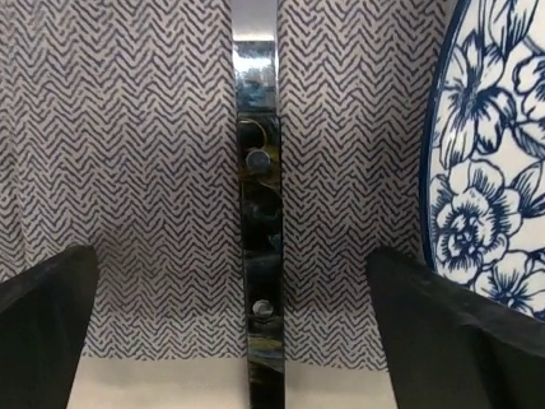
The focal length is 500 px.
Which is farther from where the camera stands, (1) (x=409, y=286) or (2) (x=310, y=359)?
(2) (x=310, y=359)

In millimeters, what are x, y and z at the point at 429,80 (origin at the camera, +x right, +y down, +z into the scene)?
(41, -32, 130)

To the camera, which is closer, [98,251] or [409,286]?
[409,286]

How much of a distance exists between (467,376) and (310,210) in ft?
0.226

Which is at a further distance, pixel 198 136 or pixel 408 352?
pixel 198 136

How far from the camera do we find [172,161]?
14.2 cm

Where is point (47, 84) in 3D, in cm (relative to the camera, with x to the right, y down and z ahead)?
(-6.3, -3.3, 13.6)

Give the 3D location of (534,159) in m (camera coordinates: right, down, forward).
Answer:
(0.069, -0.012, 0.133)

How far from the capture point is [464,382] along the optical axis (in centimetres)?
8.8

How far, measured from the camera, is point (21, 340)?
10.0cm

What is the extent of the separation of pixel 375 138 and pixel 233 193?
0.042 meters

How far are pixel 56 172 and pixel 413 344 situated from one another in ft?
0.355

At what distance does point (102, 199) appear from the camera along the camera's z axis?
14.7cm

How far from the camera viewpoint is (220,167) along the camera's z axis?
0.142 meters

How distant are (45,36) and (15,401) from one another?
0.092 meters

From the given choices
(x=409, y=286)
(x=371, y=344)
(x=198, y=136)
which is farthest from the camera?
(x=371, y=344)

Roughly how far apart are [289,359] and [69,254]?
7.7 cm

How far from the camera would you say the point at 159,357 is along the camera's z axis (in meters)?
0.165

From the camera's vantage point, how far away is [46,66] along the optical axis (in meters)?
0.134

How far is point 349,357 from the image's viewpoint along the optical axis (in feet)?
0.531

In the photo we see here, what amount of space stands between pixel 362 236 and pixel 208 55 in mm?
67

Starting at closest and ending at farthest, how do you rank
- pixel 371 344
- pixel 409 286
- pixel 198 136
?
pixel 409 286 → pixel 198 136 → pixel 371 344

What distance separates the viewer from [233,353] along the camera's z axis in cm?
16.4
